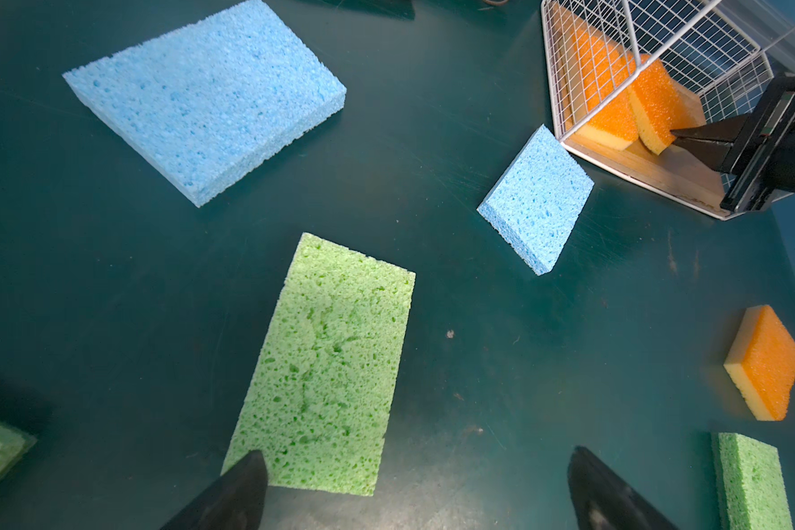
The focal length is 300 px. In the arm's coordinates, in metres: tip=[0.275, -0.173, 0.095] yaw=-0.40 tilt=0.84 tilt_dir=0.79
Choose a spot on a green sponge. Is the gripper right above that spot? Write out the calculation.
Green sponge: at (313, 416)
Spot straight below the gripper: (365, 432)
Error right in the image: about -0.025 m
Error up in the image: about 0.007 m
Image right, in the arm's axes = (cos(yaw), sin(yaw)) = (cos(-0.40), sin(-0.40)) = (0.921, -0.389)
Image up, in the arm's axes = (-sin(yaw), cos(yaw)) = (0.389, 0.921)
Move = error right * image right + error up * image up = -0.025 * (0.921, -0.389) + 0.007 * (0.389, 0.921) = (-0.020, 0.016) m
Target = tip + move = (0.275, -0.173) + (-0.020, 0.016) = (0.255, -0.157) m
Distance to move = sqrt((-0.020)^2 + 0.016^2) = 0.026 m
Lined up (within 0.02 m)? 0.026 >= 0.02, so no
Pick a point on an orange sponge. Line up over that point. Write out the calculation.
Orange sponge: at (761, 364)
Spot straight below the gripper: (365, 432)
Error right in the image: about 0.429 m
Error up in the image: about 0.036 m
Image right, in the arm's axes = (cos(yaw), sin(yaw)) = (cos(-0.40), sin(-0.40)) = (0.921, -0.389)
Image up, in the arm's axes = (-sin(yaw), cos(yaw)) = (0.389, 0.921)
Move = error right * image right + error up * image up = 0.429 * (0.921, -0.389) + 0.036 * (0.389, 0.921) = (0.409, -0.134) m
Target = tip + move = (0.275, -0.173) + (0.409, -0.134) = (0.684, -0.307) m
Distance to move = sqrt(0.409^2 + (-0.134)^2) = 0.430 m
Already lined up (within 0.02 m)? 0.430 >= 0.02, so no
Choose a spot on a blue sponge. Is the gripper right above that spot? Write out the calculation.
Blue sponge: at (209, 96)
Spot straight below the gripper: (365, 432)
Error right in the image: about -0.092 m
Error up in the image: about 0.162 m
Image right, in the arm's axes = (cos(yaw), sin(yaw)) = (cos(-0.40), sin(-0.40)) = (0.921, -0.389)
Image up, in the arm's axes = (-sin(yaw), cos(yaw)) = (0.389, 0.921)
Move = error right * image right + error up * image up = -0.092 * (0.921, -0.389) + 0.162 * (0.389, 0.921) = (-0.022, 0.185) m
Target = tip + move = (0.275, -0.173) + (-0.022, 0.185) = (0.253, 0.012) m
Distance to move = sqrt((-0.022)^2 + 0.185^2) = 0.186 m
Lined up (within 0.02 m)? 0.186 >= 0.02, so no
